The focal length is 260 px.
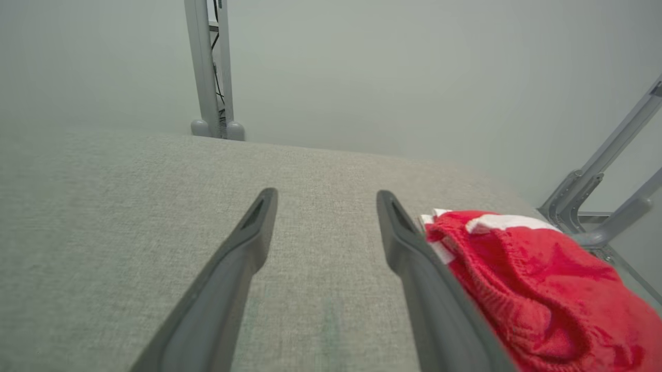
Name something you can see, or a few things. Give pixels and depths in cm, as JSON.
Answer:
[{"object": "garment", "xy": [538, 279], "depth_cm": 15.8}]

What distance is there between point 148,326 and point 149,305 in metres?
0.012

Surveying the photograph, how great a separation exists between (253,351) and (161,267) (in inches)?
3.15

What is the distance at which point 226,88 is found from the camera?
542mm

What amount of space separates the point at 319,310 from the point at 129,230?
145 mm

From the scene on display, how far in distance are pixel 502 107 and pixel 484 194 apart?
42.9 centimetres

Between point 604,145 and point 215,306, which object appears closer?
point 215,306

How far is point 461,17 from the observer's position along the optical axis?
48.4cm

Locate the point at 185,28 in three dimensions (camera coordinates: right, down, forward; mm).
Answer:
(-271, -292, 467)

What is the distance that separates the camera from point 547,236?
192 mm

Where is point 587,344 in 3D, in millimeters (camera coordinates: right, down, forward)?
(125, 78, 114)

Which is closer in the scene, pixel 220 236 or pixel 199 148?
pixel 220 236

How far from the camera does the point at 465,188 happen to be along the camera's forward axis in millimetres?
298

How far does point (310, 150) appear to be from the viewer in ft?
1.055

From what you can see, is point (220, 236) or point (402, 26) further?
point (402, 26)

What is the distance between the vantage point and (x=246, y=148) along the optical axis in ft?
0.991

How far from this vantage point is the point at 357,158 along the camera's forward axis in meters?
0.329

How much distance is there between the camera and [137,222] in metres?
0.182
